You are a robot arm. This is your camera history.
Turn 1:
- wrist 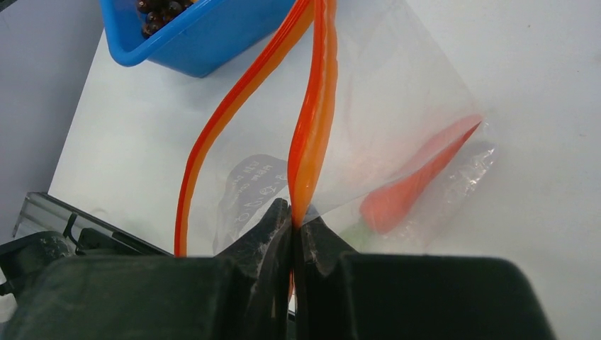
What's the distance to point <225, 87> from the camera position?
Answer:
about 46.2 cm
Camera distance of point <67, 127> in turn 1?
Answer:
about 62.1 cm
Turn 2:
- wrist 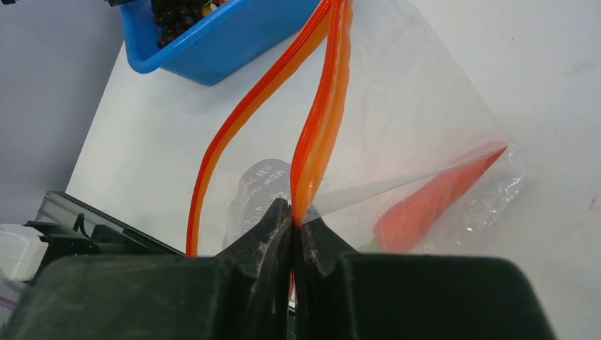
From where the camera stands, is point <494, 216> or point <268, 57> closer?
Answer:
point <494, 216>
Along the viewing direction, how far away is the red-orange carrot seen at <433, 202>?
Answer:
about 32.7 cm
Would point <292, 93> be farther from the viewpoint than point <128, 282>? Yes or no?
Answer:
yes
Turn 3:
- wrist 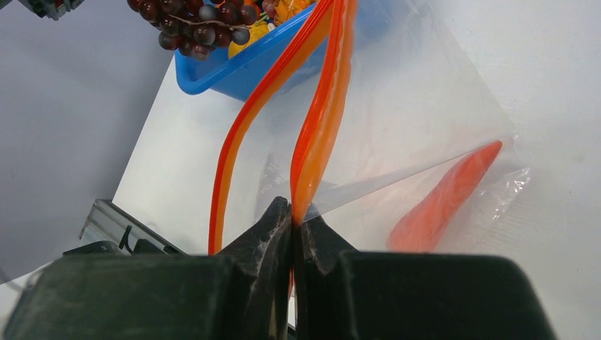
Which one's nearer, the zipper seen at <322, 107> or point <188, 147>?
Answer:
the zipper seen at <322, 107>
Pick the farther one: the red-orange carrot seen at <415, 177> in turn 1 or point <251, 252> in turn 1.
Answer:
the red-orange carrot seen at <415, 177> in turn 1
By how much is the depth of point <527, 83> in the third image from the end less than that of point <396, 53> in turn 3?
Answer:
7.8 cm
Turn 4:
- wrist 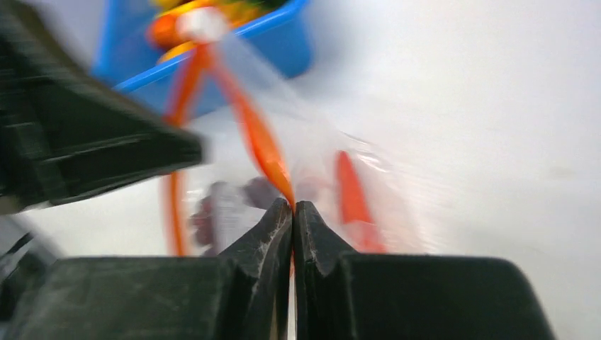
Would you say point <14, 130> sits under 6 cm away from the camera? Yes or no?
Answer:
no
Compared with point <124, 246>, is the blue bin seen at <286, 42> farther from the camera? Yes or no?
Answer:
no
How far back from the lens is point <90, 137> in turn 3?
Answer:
about 61.3 cm
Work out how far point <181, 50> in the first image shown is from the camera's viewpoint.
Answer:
about 38.9 cm
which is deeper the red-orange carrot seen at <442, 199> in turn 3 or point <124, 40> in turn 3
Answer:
point <124, 40> in turn 3
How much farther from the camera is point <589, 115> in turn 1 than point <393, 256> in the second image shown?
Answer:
25.8 cm
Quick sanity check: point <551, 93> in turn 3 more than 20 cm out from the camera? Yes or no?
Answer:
yes
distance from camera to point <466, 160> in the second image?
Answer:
about 32.3 cm
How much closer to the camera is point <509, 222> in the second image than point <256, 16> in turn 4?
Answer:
7.0 cm
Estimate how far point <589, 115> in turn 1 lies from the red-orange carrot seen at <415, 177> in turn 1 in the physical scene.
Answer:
about 16.9 cm
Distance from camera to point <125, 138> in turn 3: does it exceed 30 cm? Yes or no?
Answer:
yes
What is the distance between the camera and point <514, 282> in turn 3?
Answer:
about 3.2 cm
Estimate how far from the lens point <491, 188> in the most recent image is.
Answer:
about 30.5 cm
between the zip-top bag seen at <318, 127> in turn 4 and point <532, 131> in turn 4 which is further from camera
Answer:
the zip-top bag seen at <318, 127> in turn 4
